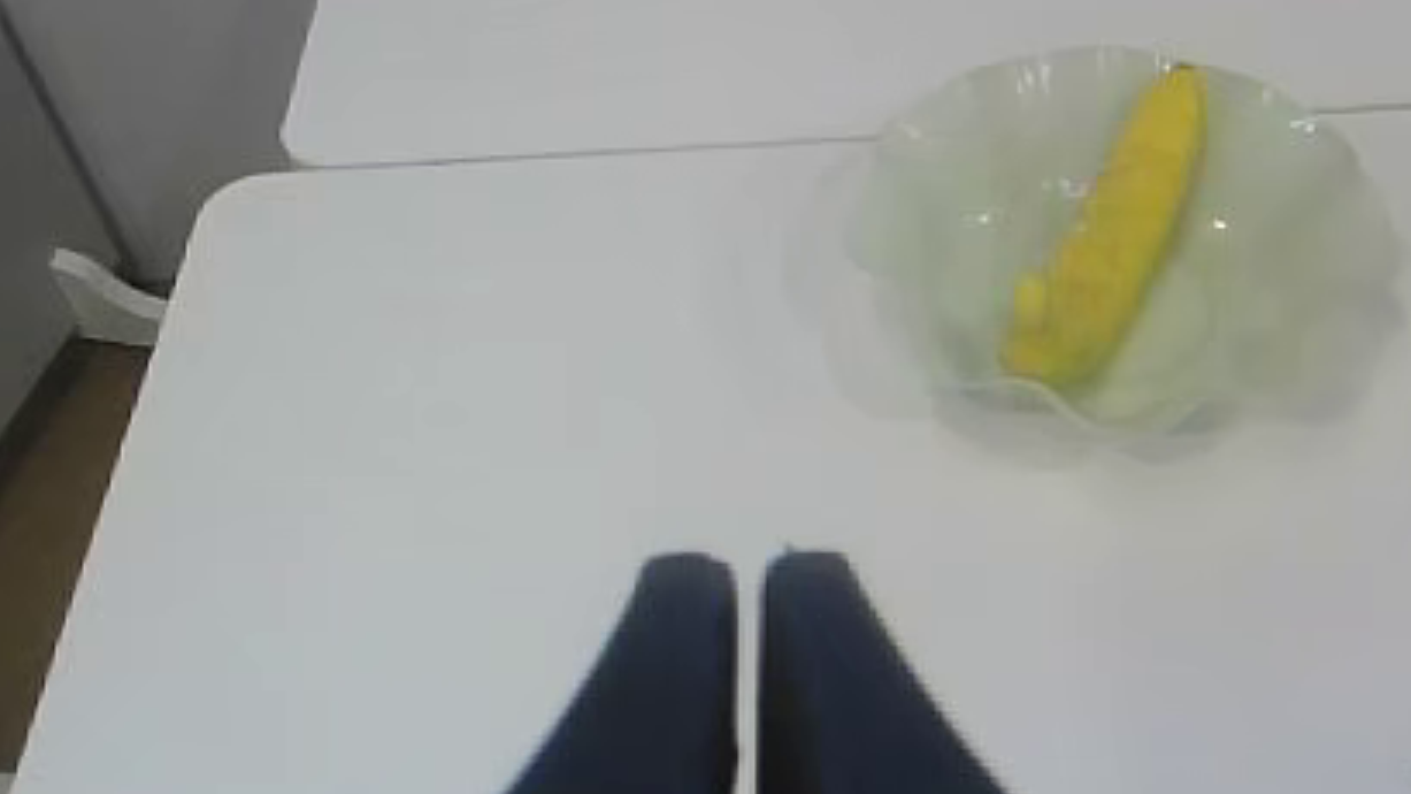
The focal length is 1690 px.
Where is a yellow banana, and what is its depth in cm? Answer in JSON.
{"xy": [1074, 305], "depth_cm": 66.8}
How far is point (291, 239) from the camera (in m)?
0.798
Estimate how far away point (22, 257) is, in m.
1.590
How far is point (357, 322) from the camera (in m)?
0.758
